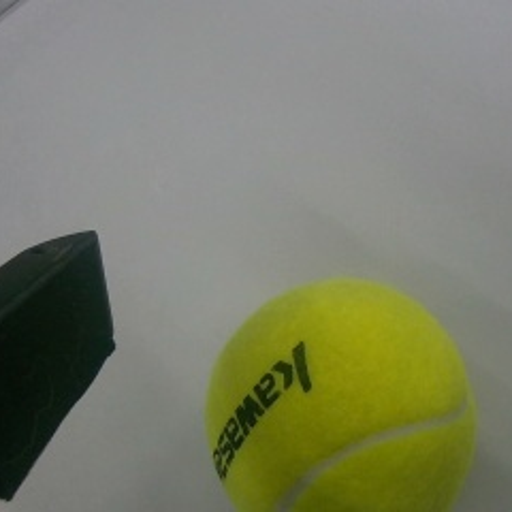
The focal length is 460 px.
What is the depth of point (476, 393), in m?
0.144
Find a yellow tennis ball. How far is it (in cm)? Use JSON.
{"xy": [342, 395], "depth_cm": 9.0}
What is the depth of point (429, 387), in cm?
9.4
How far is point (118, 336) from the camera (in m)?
0.174
